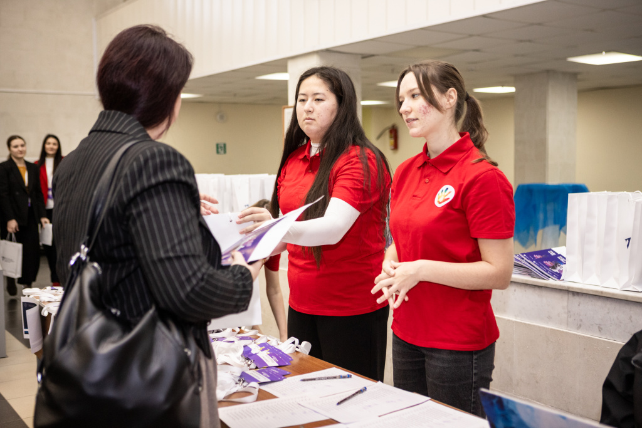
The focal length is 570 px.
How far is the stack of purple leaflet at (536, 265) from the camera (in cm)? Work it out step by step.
Opposite edges: (514, 263), (566, 263)
True span across the line of sight ≈ 28.2 cm
Span in the image = 566 - 514 = 52 px
Distance = focal length · true span / span in the image = 570 · 28.2 / 52 = 309.1 cm
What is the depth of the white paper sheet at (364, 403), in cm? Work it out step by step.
Opposite edges: (299, 403), (429, 398)
True span across the line of sight ≈ 34.1 cm
Span in the image = √((429 - 299)² + (403 - 398)²) = 130 px
Distance = focal length · true span / span in the image = 570 · 34.1 / 130 = 149.5 cm
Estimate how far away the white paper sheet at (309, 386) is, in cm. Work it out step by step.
Opposite edges: (260, 387), (371, 381)
True span across the line of sight ≈ 32.1 cm
Span in the image = √((371 - 260)² + (387 - 381)²) = 111 px
Distance = focal length · true span / span in the image = 570 · 32.1 / 111 = 164.8 cm
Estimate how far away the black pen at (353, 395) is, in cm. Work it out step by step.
Opposite edges: (336, 405), (367, 387)
True span across the line of sight ≈ 9.5 cm
Span in the image = √((367 - 336)² + (405 - 387)²) = 36 px
Distance = focal length · true span / span in the image = 570 · 9.5 / 36 = 150.4 cm
